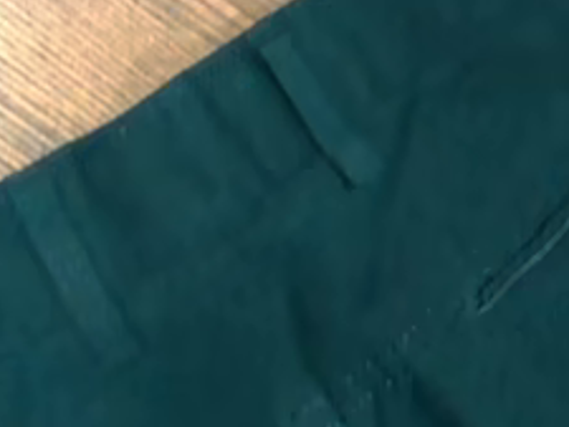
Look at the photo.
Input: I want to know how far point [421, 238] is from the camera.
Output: 0.246 meters.
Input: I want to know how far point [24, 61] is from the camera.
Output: 0.201 meters.
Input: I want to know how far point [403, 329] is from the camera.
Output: 0.241 meters.
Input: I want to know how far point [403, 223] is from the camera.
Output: 0.244 meters.
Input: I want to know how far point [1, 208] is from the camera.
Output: 0.194 meters.
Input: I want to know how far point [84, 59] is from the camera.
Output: 0.208 meters.
